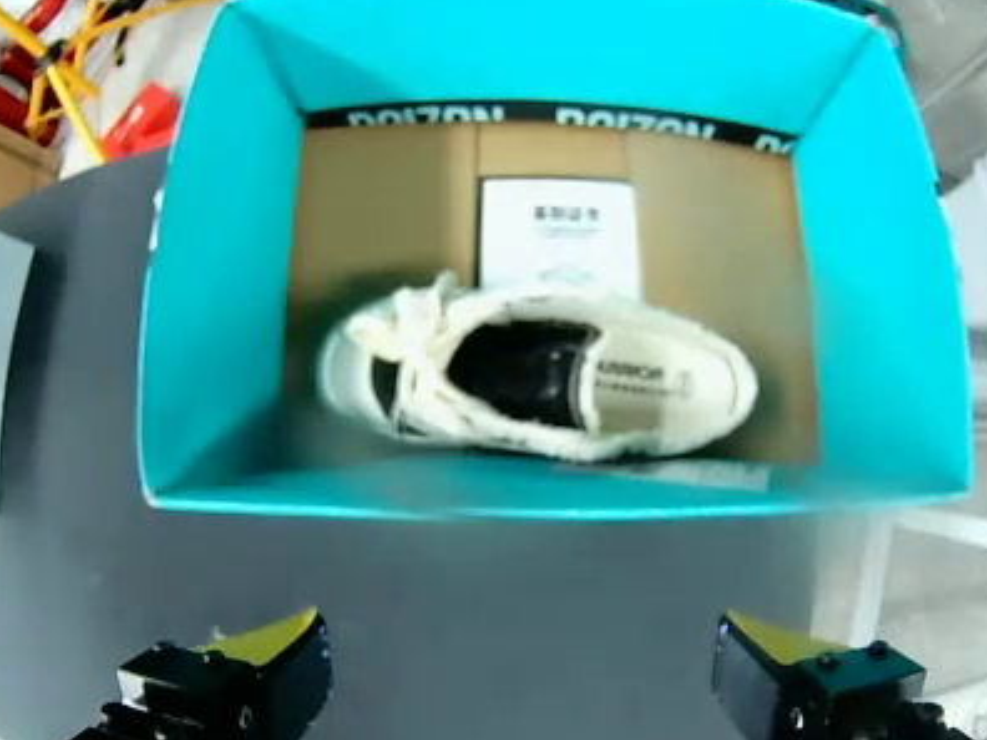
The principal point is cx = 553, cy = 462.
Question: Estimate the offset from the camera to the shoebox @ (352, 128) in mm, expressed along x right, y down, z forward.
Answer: (-132, -237, 336)

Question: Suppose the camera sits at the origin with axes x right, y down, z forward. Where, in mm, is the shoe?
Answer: (4, -36, 272)

